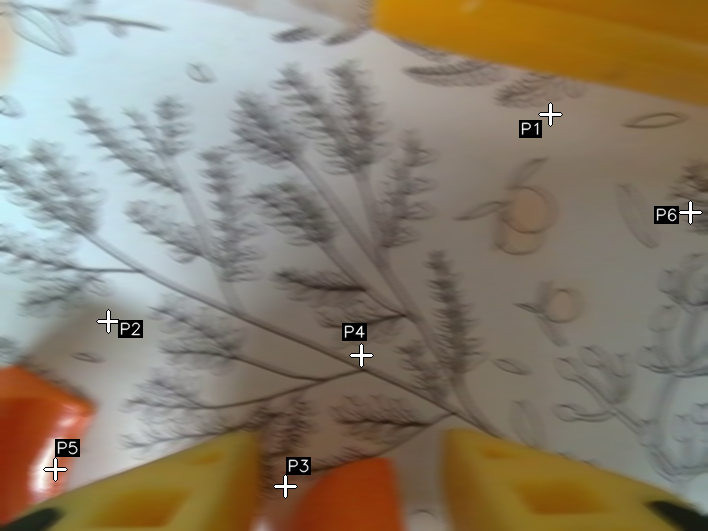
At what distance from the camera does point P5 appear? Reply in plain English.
Approximately 9.3 cm.
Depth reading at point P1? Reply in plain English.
About 9.3 cm from the camera.
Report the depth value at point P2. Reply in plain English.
Estimated at 9.4 cm.
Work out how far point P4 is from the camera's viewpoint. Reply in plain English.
Close to 9.6 cm.
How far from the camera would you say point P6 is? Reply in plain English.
I'd say 9.6 cm.
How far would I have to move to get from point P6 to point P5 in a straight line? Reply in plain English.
About 13.6 cm apart.
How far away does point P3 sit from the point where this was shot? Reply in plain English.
Looks like 9.8 cm.
